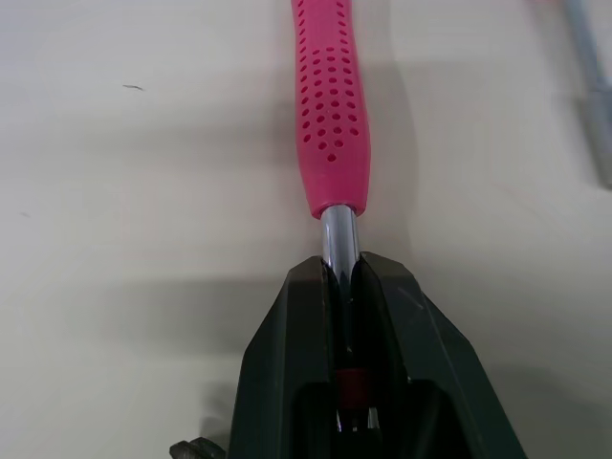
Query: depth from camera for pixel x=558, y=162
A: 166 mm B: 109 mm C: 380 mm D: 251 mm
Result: B
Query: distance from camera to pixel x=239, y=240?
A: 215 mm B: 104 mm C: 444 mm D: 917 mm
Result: B
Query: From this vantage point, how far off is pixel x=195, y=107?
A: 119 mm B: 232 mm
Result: A
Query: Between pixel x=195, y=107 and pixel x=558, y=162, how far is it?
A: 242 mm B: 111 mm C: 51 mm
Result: B
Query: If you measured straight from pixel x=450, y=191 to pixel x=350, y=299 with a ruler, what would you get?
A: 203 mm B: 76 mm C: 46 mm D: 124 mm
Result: C
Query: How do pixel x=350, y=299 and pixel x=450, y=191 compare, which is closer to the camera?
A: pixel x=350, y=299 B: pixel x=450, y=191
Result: A
